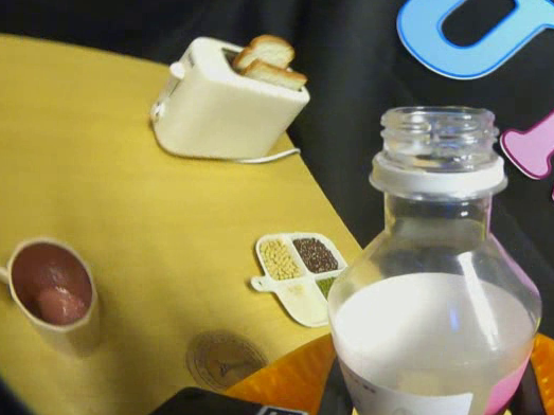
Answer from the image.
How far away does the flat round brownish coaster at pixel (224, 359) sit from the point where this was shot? about 33.2cm
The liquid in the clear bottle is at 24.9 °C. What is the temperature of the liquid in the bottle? 24.9 °C
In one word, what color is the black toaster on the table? Cream
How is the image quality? Somewhat soft and grainy
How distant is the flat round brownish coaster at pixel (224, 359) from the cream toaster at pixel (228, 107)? about 35.9cm
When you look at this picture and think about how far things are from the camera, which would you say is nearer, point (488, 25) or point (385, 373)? point (385, 373)
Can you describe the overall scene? A clear, open bottle holding a whitish liquid is close to the camera, above a yellowish wooden table. On the table are a cream toaster with bread in it, a mug, a divided dish of grains or beans and a round brown coaster. Behind the table is dark cloth with blue and pink shapes on it.
